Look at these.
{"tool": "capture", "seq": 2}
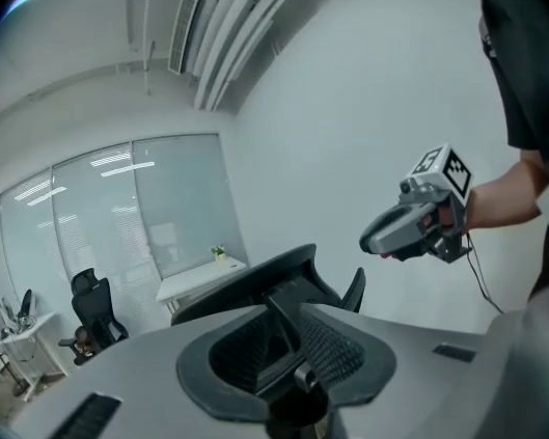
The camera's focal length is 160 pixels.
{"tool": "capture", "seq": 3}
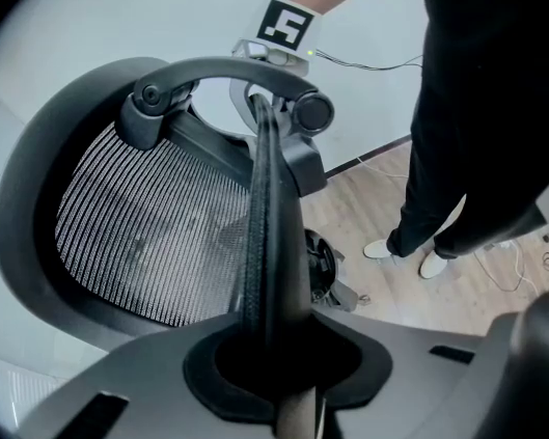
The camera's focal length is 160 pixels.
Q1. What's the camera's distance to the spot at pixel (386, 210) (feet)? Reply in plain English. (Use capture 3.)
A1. The spot at pixel (386, 210) sits about 3.3 ft away.

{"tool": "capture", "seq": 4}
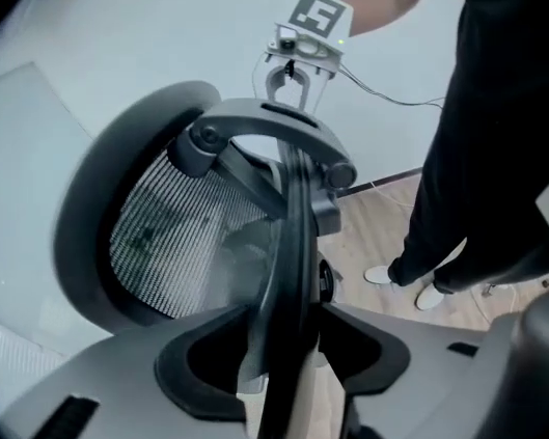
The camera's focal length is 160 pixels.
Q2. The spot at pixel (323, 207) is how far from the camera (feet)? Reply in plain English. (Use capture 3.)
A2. About 4.2 ft.

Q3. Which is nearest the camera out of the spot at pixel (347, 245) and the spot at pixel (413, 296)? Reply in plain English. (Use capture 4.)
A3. Closer: the spot at pixel (413, 296)

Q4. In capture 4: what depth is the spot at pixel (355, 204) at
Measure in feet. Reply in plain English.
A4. Maybe 4.3 ft.

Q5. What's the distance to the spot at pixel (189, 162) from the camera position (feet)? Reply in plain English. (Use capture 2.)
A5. Roughly 6.0 ft from the viewpoint.

